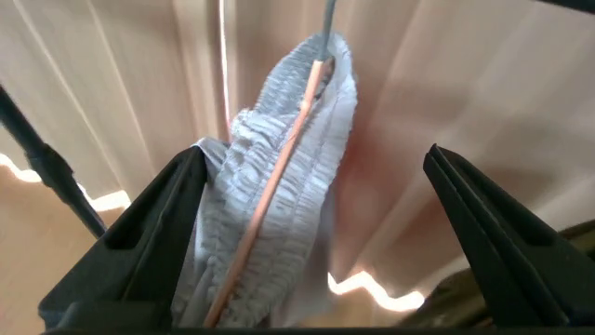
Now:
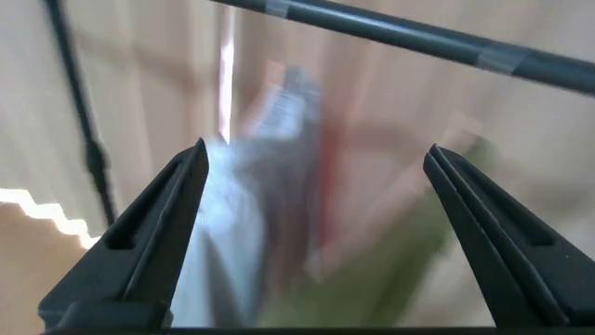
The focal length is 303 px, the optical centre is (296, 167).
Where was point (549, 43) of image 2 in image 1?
out of view
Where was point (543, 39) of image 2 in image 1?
out of view
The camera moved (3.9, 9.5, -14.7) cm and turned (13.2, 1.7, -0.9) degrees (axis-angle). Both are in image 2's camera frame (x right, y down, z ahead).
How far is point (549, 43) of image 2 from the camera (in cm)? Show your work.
Match in image 1: out of view, so can't triangulate
Estimated depth ≈ 42.9 cm
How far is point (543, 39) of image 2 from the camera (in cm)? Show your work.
Match in image 1: out of view, so can't triangulate
Estimated depth ≈ 42.9 cm
